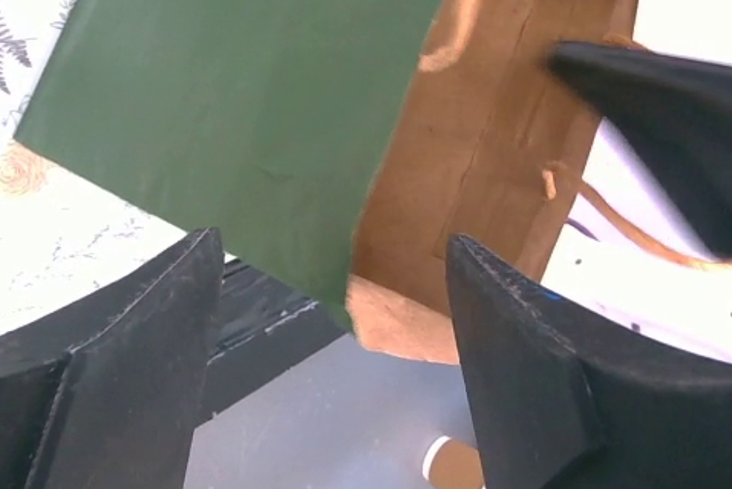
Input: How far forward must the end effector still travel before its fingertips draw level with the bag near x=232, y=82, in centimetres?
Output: 7.5
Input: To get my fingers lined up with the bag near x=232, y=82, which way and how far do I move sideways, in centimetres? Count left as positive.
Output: 3.6
